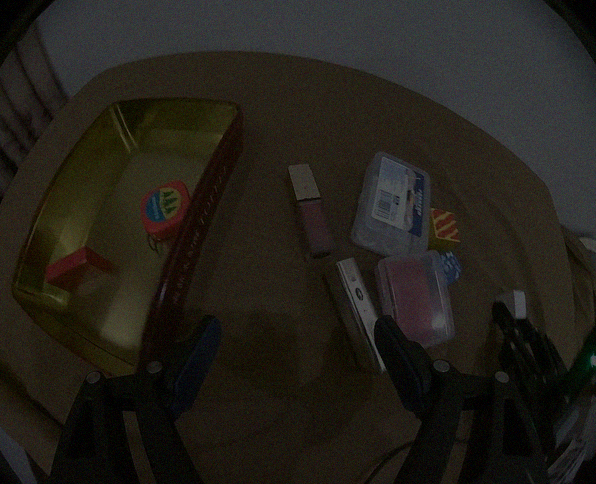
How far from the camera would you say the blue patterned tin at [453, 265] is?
0.197 meters

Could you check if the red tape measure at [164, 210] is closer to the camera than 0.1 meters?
No

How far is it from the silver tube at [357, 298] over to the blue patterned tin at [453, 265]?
0.114 meters

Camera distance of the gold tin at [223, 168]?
0.187 meters

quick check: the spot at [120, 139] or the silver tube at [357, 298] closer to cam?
The silver tube at [357, 298]

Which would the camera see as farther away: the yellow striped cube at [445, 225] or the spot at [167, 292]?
The yellow striped cube at [445, 225]

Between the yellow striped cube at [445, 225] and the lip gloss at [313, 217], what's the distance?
0.130 meters

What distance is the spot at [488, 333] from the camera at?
0.196 meters

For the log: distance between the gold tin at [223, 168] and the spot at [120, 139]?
0.173 meters

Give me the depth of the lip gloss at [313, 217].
0.199 meters

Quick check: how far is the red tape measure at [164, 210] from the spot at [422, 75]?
0.480 meters

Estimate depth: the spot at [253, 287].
0.193 meters

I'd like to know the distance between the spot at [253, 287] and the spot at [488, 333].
0.271 meters

